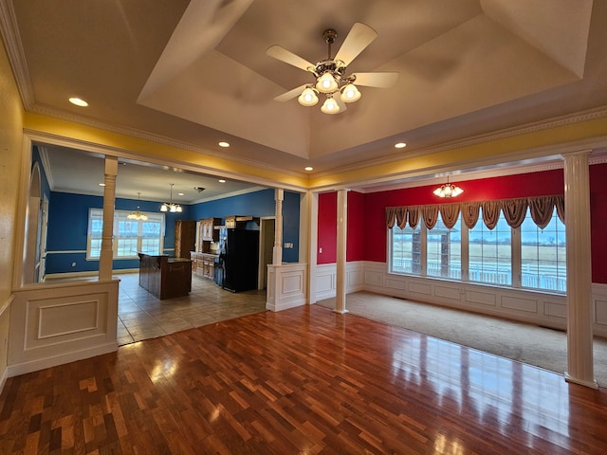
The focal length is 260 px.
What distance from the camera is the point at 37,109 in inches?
107

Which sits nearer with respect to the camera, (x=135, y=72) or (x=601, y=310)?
(x=135, y=72)

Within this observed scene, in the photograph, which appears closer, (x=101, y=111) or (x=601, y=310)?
(x=101, y=111)

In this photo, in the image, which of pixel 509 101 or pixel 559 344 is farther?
pixel 559 344

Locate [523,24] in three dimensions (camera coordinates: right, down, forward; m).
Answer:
(1.75, -1.62, 2.04)

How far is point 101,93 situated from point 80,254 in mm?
8641

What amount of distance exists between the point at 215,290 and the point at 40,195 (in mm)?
3976

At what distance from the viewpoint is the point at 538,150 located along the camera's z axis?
286 centimetres

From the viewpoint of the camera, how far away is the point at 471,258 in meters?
5.33

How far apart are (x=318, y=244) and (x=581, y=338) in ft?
13.2

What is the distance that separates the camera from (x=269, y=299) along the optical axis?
5.07m

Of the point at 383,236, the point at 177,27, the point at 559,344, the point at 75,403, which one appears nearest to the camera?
the point at 177,27

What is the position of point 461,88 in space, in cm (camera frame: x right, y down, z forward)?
(160, -141, 258)

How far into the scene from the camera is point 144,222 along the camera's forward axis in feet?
33.0

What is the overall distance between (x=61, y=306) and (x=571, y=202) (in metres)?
5.63

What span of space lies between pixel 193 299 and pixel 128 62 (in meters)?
4.82

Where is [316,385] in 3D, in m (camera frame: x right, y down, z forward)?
(0.12, 1.52, 2.46)

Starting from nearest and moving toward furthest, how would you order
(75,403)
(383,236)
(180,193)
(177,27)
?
1. (177,27)
2. (75,403)
3. (383,236)
4. (180,193)

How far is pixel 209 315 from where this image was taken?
461 centimetres

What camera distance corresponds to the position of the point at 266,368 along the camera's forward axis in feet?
9.09

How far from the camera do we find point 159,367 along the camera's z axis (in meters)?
2.75

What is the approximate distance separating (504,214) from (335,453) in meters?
5.10

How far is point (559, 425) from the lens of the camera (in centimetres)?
199
